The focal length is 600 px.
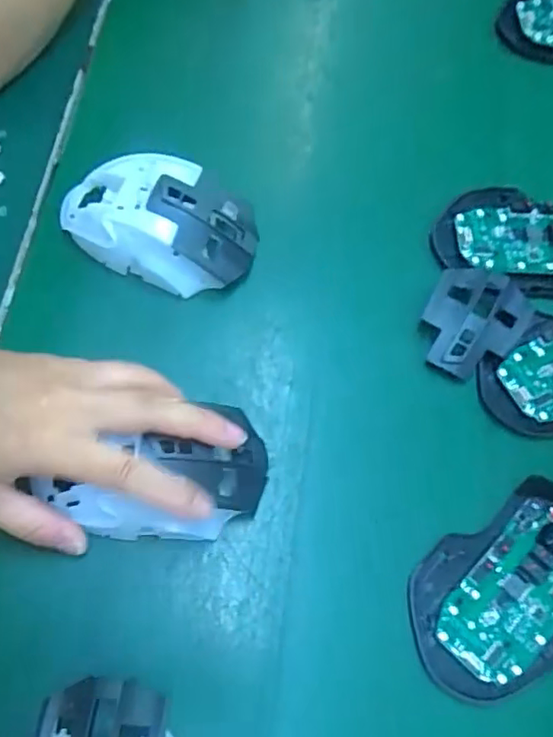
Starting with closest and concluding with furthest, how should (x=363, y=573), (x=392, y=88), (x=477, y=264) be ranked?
(x=363, y=573) < (x=477, y=264) < (x=392, y=88)

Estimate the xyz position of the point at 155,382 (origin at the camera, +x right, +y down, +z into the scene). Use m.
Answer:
(-0.060, 0.008, 0.285)

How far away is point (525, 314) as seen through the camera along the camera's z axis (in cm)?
36.4

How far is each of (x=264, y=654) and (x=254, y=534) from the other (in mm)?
58

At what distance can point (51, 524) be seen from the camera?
26.5 cm

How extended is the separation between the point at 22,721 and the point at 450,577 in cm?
22.4

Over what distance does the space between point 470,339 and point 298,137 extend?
0.580 feet

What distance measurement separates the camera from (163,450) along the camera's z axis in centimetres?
27.4

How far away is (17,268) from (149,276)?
79mm

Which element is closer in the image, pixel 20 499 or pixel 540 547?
pixel 20 499

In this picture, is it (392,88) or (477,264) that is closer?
(477,264)

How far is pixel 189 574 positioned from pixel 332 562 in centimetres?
7.2

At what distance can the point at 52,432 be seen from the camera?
0.244 meters

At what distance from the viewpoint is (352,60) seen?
469mm

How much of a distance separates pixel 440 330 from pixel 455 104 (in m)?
0.191

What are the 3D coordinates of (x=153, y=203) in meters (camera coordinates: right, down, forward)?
(-0.069, -0.088, 0.335)

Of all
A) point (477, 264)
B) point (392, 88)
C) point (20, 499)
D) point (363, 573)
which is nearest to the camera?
point (20, 499)

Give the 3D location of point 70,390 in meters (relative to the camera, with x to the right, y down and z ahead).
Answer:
(-0.091, 0.011, 0.255)

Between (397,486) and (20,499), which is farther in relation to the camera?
(397,486)

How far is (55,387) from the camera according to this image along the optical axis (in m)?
0.252

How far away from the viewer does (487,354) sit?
352mm

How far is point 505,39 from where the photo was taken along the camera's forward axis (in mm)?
463

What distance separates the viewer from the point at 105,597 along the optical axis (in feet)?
0.934
